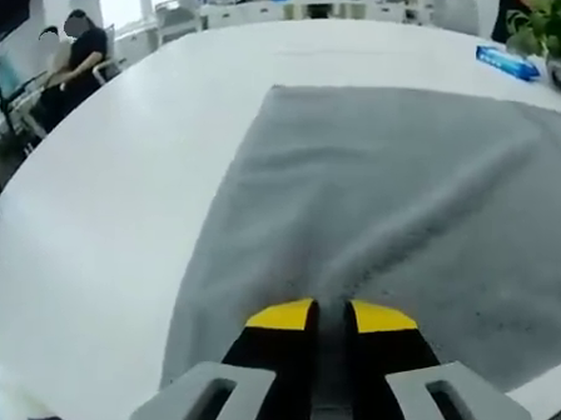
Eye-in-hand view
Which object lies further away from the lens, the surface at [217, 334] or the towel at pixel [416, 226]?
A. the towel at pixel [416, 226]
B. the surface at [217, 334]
A. the towel at pixel [416, 226]
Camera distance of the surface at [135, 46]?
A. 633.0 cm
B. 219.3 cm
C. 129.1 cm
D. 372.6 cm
B. 219.3 cm
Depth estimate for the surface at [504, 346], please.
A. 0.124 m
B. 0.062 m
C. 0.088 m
C. 0.088 m
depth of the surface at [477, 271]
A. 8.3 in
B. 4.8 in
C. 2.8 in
B. 4.8 in
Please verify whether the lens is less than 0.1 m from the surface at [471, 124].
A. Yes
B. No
B. No
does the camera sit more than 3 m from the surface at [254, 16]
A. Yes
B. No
B. No
